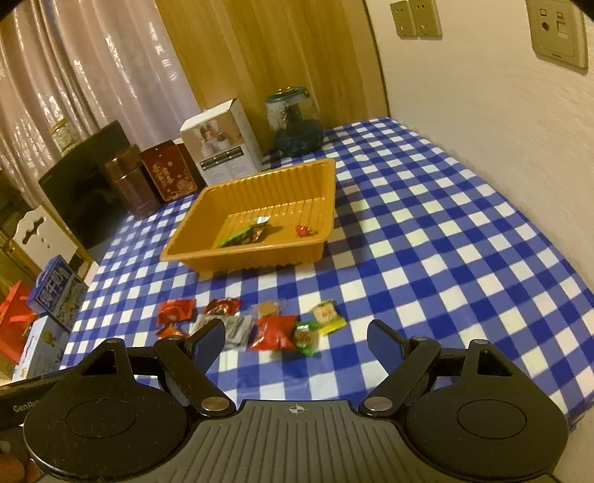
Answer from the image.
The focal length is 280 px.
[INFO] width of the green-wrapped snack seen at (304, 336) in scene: 2.7 centimeters.
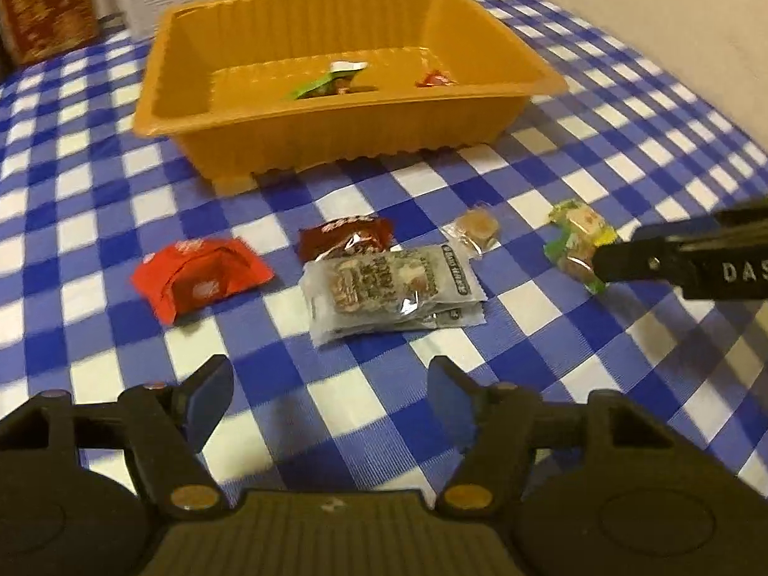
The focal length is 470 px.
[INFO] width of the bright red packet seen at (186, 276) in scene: 3.5 centimeters.
